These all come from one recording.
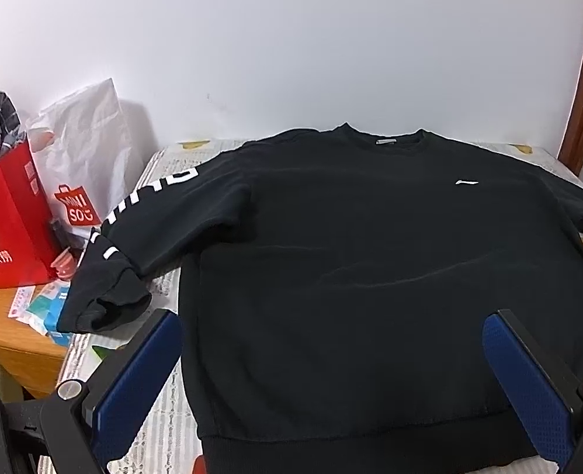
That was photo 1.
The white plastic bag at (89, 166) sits 58.2 cm from the camera.
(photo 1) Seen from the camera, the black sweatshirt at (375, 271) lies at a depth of 40.2 cm.
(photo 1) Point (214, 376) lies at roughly 30.6 cm from the camera.
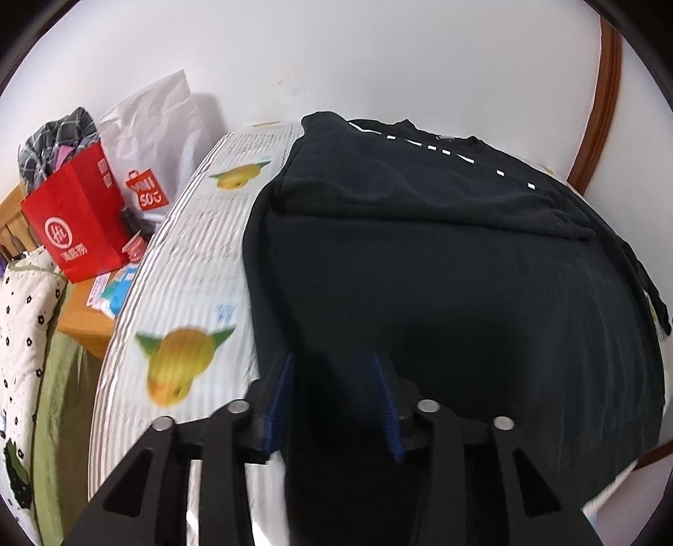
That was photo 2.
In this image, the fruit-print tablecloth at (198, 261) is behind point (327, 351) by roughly 5.5 cm.
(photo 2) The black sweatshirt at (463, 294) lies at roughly 18.2 cm from the camera.
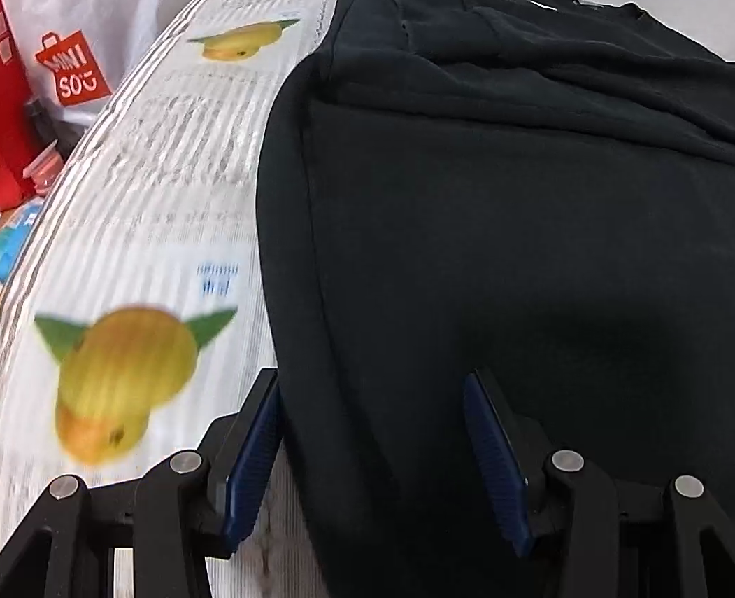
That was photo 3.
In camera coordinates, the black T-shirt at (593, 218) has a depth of 17.2 cm.
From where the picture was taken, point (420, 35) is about 22.3 cm away.
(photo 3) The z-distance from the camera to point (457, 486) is 11.6 cm.
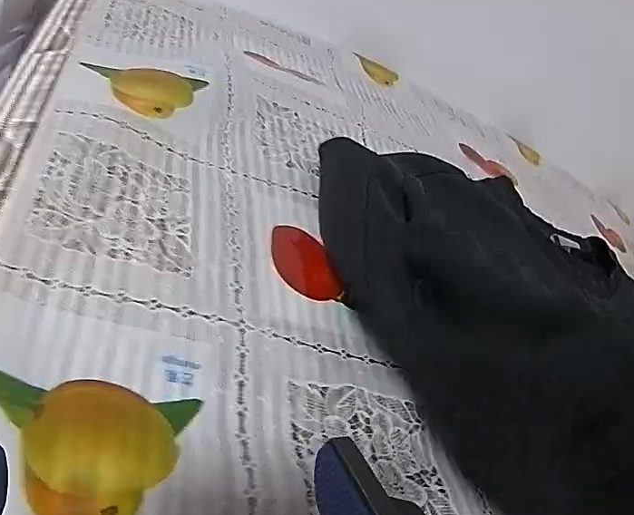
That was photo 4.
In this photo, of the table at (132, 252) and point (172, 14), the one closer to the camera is the table at (132, 252).
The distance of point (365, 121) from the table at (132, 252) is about 29.8 cm.
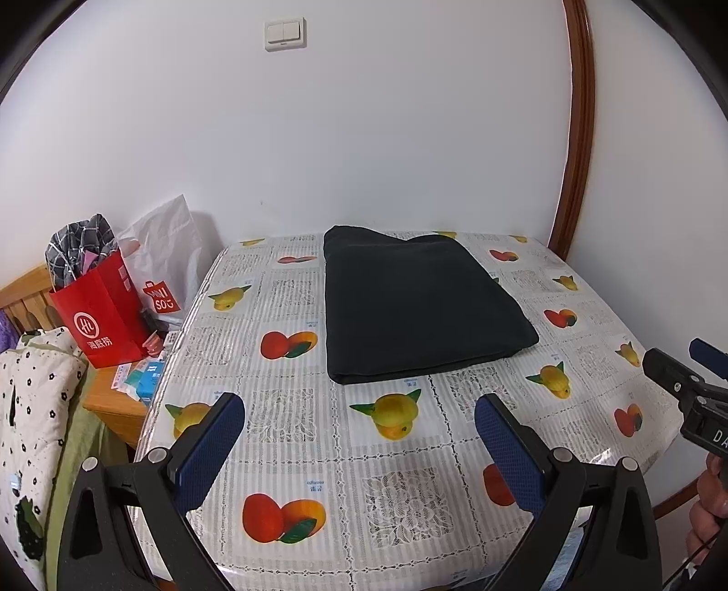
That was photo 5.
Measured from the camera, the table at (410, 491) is 23.0 cm away.
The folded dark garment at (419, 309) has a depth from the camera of 36.5 cm.
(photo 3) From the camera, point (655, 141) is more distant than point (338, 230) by 4.7 cm.
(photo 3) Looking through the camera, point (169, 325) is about 14.2 cm away.
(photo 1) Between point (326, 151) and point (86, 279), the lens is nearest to point (86, 279).
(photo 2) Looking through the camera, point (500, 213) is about 25.6 cm away.
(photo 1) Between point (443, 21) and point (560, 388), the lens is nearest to point (560, 388).
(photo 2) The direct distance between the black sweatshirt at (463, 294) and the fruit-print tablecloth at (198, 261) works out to 22.6 cm.
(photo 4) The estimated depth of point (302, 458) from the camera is 20.9 cm.
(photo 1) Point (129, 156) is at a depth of 64.4 cm.
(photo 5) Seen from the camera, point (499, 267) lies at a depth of 56.3 cm.
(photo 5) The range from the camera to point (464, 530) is 19.1 cm.
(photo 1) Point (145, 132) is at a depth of 68.5 cm.
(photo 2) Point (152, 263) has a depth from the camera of 20.7 cm.
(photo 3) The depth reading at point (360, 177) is 17.5 cm.
